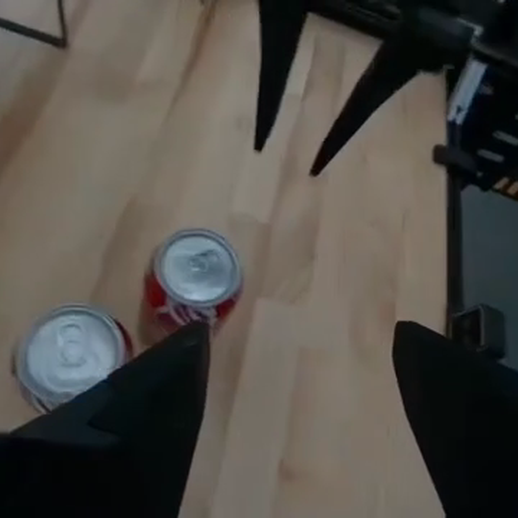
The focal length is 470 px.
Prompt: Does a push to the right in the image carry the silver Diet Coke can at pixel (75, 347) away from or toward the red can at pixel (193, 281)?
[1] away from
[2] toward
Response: [2] toward

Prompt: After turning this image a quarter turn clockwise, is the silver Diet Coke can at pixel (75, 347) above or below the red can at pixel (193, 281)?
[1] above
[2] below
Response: [1] above

